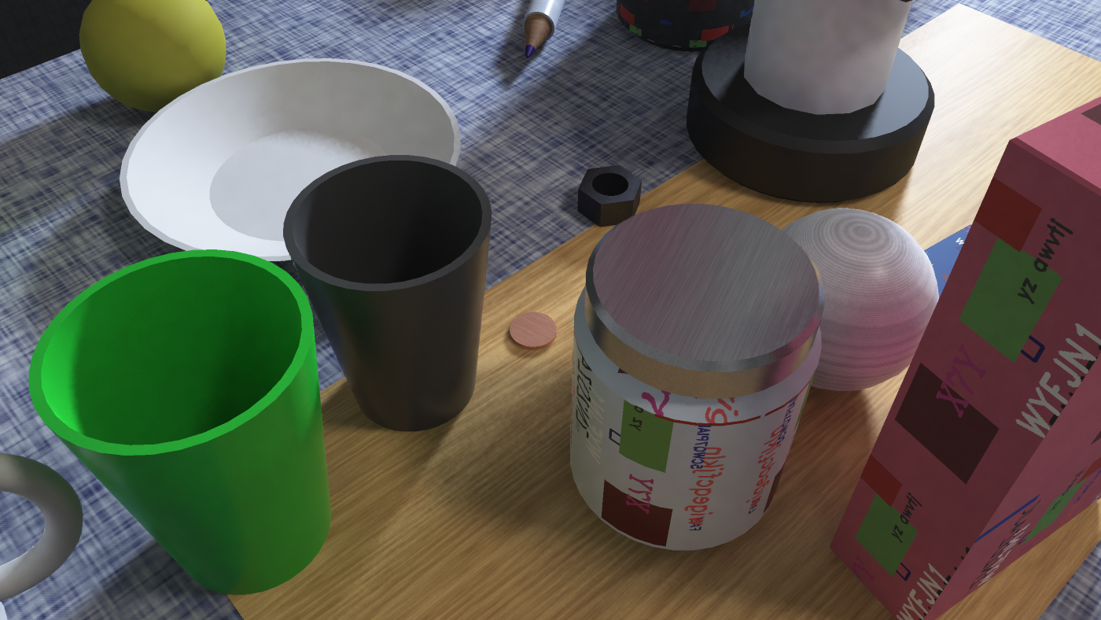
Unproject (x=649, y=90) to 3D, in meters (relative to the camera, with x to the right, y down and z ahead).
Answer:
(0.053, -0.117, 0.492)

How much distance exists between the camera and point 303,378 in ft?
0.791

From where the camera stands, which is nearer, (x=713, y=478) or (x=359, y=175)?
(x=713, y=478)

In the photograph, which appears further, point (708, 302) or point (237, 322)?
point (237, 322)

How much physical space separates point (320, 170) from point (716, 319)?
25.5 cm

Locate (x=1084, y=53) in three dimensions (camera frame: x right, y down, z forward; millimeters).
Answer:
(301, -144, 519)

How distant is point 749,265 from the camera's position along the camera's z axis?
0.857 ft

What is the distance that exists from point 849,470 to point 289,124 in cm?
31.0

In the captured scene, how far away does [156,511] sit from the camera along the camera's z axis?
9.60 inches

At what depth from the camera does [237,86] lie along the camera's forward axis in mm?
459

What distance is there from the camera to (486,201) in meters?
0.298

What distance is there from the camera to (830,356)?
1.026 feet

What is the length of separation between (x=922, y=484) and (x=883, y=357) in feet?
0.227

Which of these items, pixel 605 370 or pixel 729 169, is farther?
pixel 729 169

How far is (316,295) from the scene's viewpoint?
28.4 cm

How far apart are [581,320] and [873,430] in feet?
0.442

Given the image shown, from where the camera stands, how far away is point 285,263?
15.71 inches

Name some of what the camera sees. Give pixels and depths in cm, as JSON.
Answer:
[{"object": "cup", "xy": [188, 380], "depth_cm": 29.1}]
